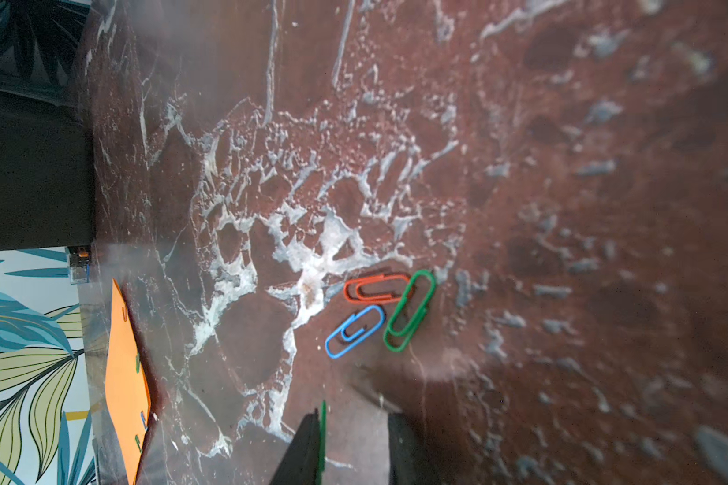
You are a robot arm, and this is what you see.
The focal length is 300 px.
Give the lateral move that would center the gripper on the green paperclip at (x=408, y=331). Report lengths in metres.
The lateral offset of the green paperclip at (x=408, y=331) from the gripper fingertips is 0.017m to the right.
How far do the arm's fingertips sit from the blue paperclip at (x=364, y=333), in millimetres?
The blue paperclip at (x=364, y=333) is located 29mm from the end effector's fingertips.
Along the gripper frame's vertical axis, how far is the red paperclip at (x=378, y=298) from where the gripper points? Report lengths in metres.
The gripper's vertical error to the red paperclip at (x=378, y=298), expressed in its own frame, is 0.033m up.
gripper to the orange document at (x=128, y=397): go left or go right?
To center on the orange document at (x=128, y=397), the arm must translate left.
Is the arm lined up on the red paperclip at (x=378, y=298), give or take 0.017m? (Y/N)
N
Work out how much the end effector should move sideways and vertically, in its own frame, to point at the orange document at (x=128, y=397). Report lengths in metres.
In the gripper's own frame, pointing the fingers straight at the orange document at (x=128, y=397) calls for a shift of 0.256m to the left and 0.193m down.
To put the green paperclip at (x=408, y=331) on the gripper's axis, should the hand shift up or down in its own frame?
To aim directly at the green paperclip at (x=408, y=331), the end effector must shift, in its own frame, up.
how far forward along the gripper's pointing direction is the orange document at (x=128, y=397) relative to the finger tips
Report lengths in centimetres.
The approach-axis offset between the TCP and the orange document at (x=128, y=397) is 17.2cm.
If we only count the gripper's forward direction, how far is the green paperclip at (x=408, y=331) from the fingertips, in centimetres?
Along the tool axis, the green paperclip at (x=408, y=331) sits beyond the tool tip by 1.1cm.
